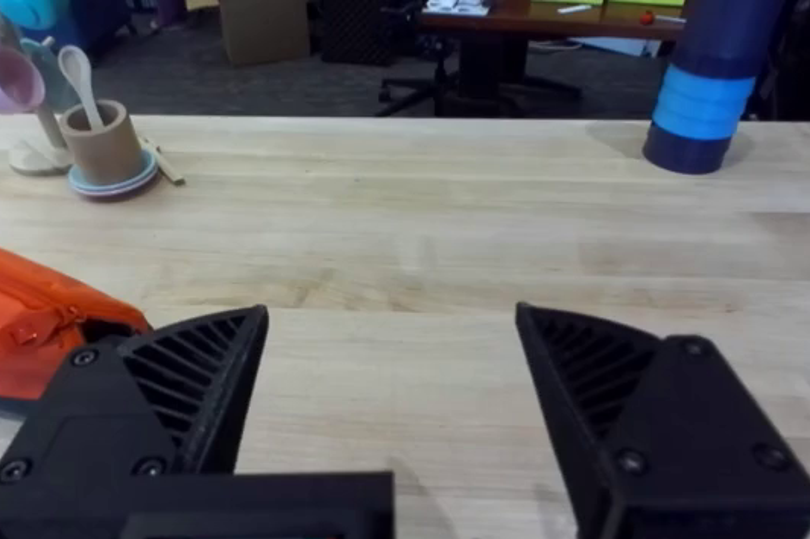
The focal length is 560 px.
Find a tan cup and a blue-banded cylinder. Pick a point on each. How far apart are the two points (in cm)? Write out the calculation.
Tan cup: pixel (107, 149), depth ~ 49.5 cm
Blue-banded cylinder: pixel (724, 40), depth ~ 45.9 cm
Difference across the image ~ 53.5 cm
Depth difference = 49.5 - 45.9 = 3.6 cm
Distance = sqrt(difference across the image**2 + depth difference**2) = sqrt(53.5**2 + 3.6**2) = 53.6 cm
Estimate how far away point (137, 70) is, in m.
3.140
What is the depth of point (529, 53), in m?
3.076
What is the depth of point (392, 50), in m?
3.097
